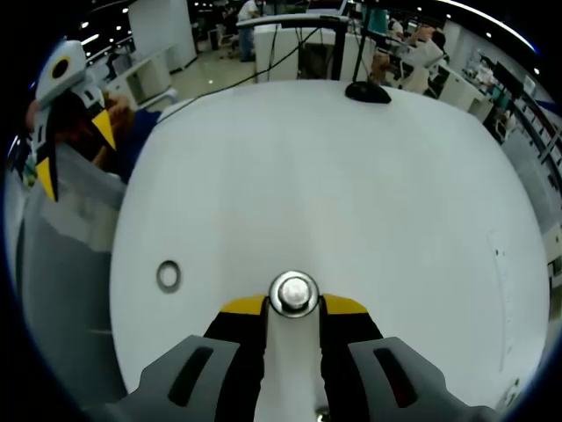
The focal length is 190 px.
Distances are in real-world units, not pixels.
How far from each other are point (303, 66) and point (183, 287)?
7.195ft

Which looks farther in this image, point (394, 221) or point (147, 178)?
point (147, 178)

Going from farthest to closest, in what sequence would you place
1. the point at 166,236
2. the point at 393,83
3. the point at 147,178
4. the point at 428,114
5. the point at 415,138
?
the point at 393,83 > the point at 428,114 > the point at 415,138 > the point at 147,178 > the point at 166,236

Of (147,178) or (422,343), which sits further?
(147,178)

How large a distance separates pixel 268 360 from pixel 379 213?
0.187 meters

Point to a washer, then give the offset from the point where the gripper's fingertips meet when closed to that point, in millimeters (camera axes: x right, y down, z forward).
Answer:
(278, 294), offset (-10, -6, -2)

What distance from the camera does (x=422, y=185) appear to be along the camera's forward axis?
0.688ft

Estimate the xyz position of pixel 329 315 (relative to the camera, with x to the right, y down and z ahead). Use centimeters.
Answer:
(2.0, 4.8, 8.0)

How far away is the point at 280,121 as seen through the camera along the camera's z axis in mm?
268

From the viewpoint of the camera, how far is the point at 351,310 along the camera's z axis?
0.263 ft

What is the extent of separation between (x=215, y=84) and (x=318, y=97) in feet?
8.333

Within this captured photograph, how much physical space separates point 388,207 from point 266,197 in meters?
0.141

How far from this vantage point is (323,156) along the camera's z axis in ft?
0.756

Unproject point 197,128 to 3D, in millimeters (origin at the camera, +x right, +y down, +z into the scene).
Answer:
(-157, -150, 272)

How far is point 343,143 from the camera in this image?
243mm

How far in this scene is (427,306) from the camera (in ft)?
0.453

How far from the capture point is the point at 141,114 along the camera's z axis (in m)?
0.542

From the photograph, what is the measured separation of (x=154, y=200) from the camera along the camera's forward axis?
204 mm
